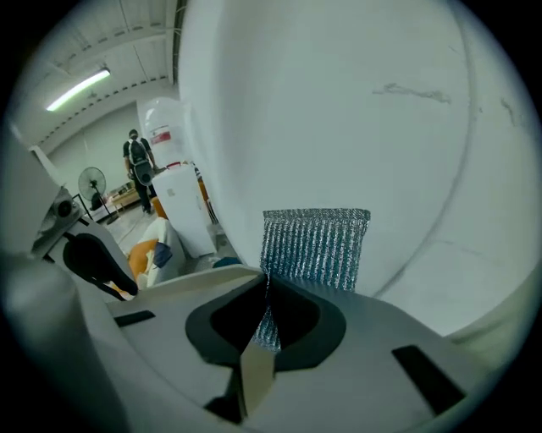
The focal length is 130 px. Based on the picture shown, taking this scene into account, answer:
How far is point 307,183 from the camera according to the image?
14.0 centimetres

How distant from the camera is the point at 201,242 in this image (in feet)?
3.582

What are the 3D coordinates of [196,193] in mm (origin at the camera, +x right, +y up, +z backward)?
(-607, 171, -934)

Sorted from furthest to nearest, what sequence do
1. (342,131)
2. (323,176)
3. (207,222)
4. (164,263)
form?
(207,222) → (164,263) → (323,176) → (342,131)

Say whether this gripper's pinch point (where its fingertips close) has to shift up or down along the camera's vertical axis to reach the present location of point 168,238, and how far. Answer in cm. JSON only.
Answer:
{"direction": "down", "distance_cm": 13.9}

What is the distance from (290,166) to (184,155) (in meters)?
0.999

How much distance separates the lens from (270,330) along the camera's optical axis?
0.327 feet

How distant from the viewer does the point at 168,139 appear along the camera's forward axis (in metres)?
0.660

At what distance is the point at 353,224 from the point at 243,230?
0.426 m

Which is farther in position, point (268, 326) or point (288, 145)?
point (288, 145)

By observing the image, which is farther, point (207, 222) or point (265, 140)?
point (207, 222)

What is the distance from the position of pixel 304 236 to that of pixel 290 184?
0.084m

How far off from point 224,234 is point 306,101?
1.430m

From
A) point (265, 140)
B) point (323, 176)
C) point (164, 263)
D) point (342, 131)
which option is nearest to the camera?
point (342, 131)

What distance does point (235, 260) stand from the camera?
31.54 inches

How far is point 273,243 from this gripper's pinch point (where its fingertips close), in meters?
0.029

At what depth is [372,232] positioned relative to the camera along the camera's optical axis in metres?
0.093

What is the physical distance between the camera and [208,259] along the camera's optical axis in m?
1.140

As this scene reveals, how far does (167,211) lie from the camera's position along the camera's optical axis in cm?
85.3

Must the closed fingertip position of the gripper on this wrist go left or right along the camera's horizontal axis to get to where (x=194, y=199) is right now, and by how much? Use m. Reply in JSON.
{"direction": "left", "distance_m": 0.601}

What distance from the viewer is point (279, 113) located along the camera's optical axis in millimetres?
131

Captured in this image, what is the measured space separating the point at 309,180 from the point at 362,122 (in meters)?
0.076

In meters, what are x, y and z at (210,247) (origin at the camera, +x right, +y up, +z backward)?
(-0.593, -0.320, -1.150)

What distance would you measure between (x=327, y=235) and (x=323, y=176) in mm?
59

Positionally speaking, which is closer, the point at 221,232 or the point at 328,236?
the point at 328,236

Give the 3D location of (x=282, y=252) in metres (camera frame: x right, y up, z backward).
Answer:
(0.009, -0.034, -0.111)

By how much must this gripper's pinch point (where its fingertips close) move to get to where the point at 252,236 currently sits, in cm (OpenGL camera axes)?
(-5.5, -1.8, -30.2)
